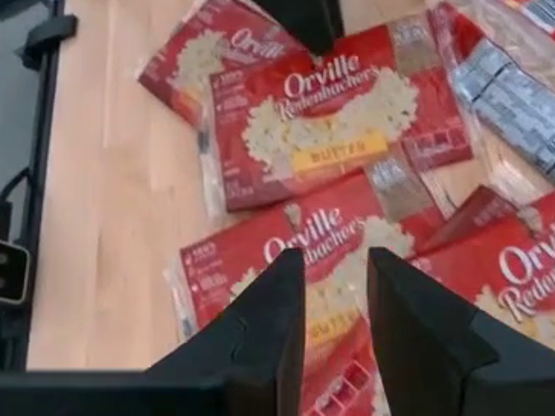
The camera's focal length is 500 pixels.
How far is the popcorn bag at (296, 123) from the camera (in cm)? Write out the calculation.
True span ≈ 16.3 cm
Endpoints: (209, 145), (447, 85)
Span in pixels = √((447 − 209)² + (145 − 85)²) = 245 px
Distance = focal length × true span / span in pixels = 500 × 16.3 / 245 = 33.3 cm
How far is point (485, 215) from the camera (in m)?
0.265
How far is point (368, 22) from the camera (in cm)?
36.7
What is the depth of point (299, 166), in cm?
32.0
